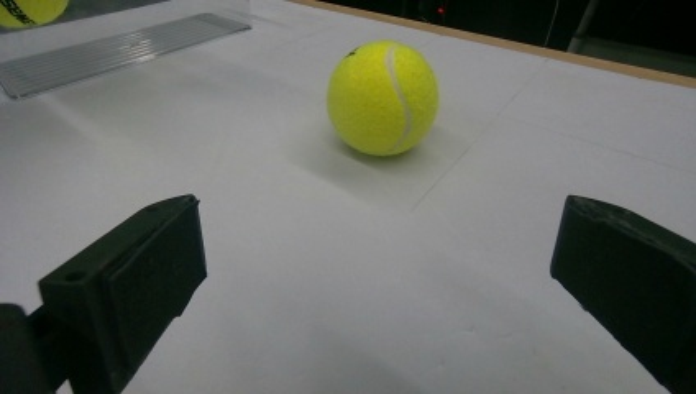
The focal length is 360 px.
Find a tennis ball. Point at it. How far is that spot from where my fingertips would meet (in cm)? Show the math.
Where the fingertips would meet: pixel (375, 224), depth ~ 11.2 cm
Tennis ball: pixel (383, 84), depth ~ 18.3 cm
Forward = object depth - fingertip depth = 18.3 - 11.2 = 7.1 cm
Right of the fingertips ~ 1.0 cm
Down from the fingertips ~ -6.7 cm
Straight-line distance = sqrt(forward**2 + right**2 + down**2) = sqrt(7.1**2 + 1.0**2 + (-6.7)**2) = 9.8 cm
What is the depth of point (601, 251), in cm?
7.6
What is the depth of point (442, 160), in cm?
22.6
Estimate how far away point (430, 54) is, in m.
0.36
